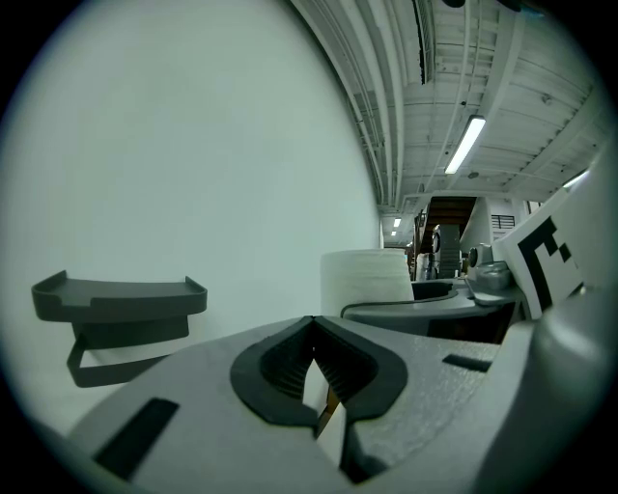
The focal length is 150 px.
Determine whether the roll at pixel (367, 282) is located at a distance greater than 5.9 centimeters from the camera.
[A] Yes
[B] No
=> A
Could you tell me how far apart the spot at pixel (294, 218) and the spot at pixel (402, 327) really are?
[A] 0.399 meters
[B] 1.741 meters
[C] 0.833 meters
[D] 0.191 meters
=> A
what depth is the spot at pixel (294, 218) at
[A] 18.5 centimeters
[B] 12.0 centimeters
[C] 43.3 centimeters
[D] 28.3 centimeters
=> C
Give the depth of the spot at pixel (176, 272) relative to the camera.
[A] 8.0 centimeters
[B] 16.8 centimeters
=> B
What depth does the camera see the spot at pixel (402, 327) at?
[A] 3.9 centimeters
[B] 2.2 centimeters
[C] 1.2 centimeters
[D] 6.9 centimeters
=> D
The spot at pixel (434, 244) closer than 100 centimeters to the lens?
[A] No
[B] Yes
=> A
